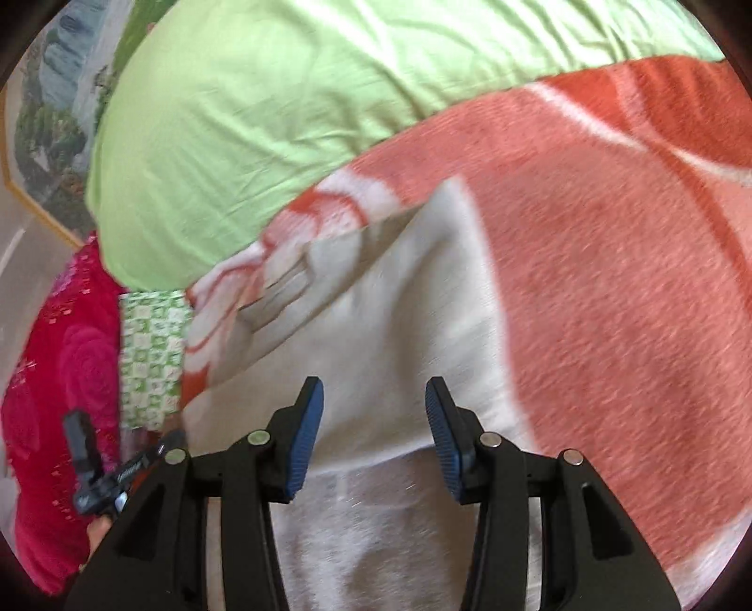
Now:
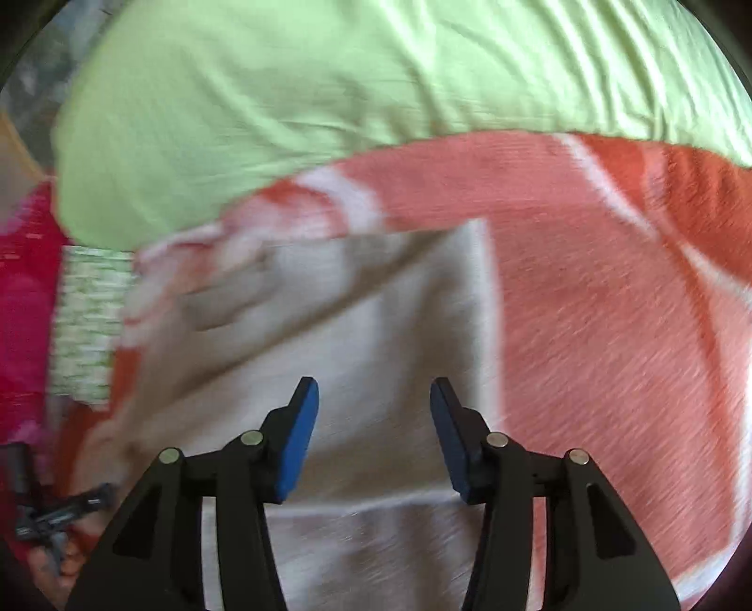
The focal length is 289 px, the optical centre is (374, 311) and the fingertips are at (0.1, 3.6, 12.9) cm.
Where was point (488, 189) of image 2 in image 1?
[479, 151]
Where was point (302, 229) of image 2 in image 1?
[332, 229]
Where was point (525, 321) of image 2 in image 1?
[535, 250]
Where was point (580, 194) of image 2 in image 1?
[562, 132]
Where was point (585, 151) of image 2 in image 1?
[554, 91]
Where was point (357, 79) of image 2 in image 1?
[338, 90]
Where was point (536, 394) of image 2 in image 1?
[559, 314]
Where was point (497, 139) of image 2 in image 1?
[474, 105]
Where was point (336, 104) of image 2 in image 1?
[329, 115]
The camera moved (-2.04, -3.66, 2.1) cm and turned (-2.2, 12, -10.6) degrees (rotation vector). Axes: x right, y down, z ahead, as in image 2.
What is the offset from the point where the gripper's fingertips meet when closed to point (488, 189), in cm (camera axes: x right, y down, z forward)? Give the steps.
Match in image 1: (479, 151)
Lens distortion: too large to triangulate
Estimated depth ≈ 21.4 cm
Right of the camera ≈ 9.6 cm
Down from the camera ≈ -10.3 cm
From the fingertips = (right, down, depth) − fingertips = (9.6, -10.3, 21.4) − (0.1, 3.6, 12.9) = (9.5, -13.9, 8.5) cm
Between the fingers? no
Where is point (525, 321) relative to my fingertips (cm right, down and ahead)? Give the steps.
Match in image 1: (535, 250)
Lens distortion: too large to triangulate
Estimated depth ≈ 16.8 cm
Right of the camera ≈ 9.8 cm
Down from the camera ≈ 0.6 cm
From the fingertips = (right, down, depth) − fingertips = (9.8, 0.6, 16.8) − (0.1, 3.6, 12.9) = (9.7, -3.0, 3.9) cm
Between the fingers? no
